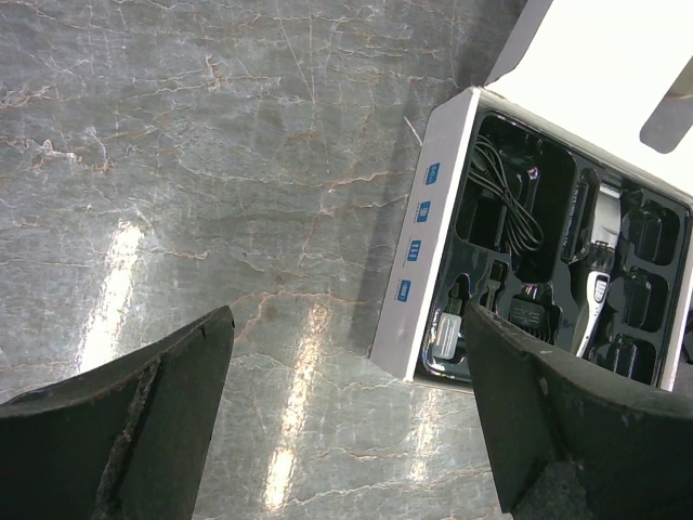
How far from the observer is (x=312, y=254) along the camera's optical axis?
313mm

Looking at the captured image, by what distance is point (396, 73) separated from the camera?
333 millimetres

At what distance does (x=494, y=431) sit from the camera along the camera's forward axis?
0.382 ft

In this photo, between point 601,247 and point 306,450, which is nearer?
point 306,450

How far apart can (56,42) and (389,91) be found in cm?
22.1

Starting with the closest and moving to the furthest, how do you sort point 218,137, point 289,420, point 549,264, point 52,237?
point 52,237, point 218,137, point 289,420, point 549,264

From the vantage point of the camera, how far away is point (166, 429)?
0.10m

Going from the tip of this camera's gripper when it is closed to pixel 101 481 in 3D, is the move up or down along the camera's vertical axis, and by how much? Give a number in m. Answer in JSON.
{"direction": "down", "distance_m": 0.019}

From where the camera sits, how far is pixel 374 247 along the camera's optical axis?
331mm

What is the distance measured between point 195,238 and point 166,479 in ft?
0.68

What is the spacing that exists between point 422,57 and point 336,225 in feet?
0.51

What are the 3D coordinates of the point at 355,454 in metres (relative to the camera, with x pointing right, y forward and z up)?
(0.003, 0.331, -0.151)

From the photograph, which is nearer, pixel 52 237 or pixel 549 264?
pixel 52 237

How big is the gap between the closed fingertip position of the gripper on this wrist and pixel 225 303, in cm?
16.6

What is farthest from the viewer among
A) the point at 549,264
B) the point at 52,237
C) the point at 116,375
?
the point at 549,264

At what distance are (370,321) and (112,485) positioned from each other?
0.867 ft

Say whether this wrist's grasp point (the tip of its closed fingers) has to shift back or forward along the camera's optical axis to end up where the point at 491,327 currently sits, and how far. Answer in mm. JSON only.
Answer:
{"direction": "back", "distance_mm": 30}

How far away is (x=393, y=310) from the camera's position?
31.4 centimetres

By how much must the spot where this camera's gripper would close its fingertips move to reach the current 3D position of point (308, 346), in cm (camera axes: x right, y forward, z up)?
(-3.1, 16.5, -4.4)

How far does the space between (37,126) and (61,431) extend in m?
0.26

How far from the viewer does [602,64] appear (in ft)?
0.95

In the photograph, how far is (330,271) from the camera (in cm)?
31.9

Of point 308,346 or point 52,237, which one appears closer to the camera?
point 52,237

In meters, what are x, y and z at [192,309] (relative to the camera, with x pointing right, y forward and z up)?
(-0.107, 0.284, -0.032)

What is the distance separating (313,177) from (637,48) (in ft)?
0.80

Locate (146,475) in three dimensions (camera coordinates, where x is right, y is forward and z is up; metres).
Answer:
(-0.042, 0.086, -0.044)

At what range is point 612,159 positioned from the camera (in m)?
0.34
